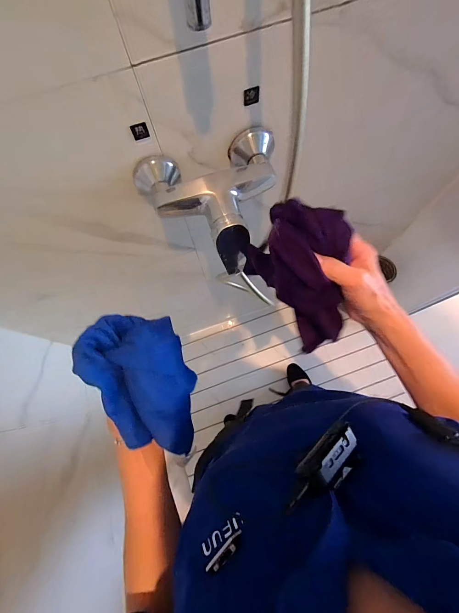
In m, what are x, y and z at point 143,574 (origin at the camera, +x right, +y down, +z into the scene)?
(-0.099, 0.308, 0.327)

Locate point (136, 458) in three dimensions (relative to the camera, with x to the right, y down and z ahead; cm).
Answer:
(-11.8, 19.4, 36.2)

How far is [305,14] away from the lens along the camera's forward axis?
212 mm

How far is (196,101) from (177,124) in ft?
0.12

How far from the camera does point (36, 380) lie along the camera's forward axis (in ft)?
2.39

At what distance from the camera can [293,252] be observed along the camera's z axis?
0.977ft

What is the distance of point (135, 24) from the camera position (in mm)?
262

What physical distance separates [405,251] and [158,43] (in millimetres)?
895

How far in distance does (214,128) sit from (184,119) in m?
0.04

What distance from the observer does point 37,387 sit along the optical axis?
72.6 cm

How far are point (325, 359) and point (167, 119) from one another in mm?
1112

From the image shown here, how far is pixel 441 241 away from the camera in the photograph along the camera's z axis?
2.656 ft

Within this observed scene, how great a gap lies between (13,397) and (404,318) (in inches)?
31.61

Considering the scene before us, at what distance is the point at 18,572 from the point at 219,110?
0.84 meters

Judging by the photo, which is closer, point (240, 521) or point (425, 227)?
point (240, 521)

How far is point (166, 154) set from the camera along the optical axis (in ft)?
1.28

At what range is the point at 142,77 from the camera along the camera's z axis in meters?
0.30

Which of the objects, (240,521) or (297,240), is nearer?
(240,521)

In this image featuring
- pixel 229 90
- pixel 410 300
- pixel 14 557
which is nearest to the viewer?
pixel 229 90

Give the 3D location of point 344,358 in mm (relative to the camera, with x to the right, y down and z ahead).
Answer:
(495, 223, 1226)

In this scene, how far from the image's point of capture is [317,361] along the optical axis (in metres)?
1.24

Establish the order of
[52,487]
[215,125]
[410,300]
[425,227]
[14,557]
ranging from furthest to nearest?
[410,300]
[425,227]
[52,487]
[14,557]
[215,125]

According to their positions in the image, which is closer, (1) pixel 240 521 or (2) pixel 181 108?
(1) pixel 240 521
